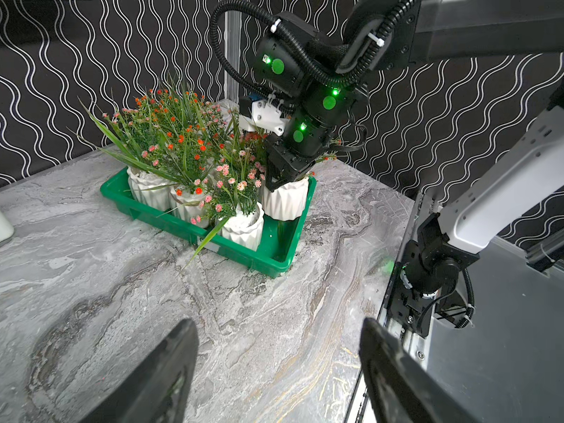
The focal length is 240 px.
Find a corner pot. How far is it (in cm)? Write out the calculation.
Location: (285, 201)
Endpoints: (263, 207), (306, 196)
Span in the image = sqrt((306 - 263)^2 + (207 - 196)^2) = 44 px
True span ≈ 8.1 cm
Distance from the camera = focal length * true span / span in the image = 240 * 8.1 / 44 = 44.2 cm
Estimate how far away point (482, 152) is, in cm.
56.4
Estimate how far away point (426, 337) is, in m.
0.41
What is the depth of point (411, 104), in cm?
60.1
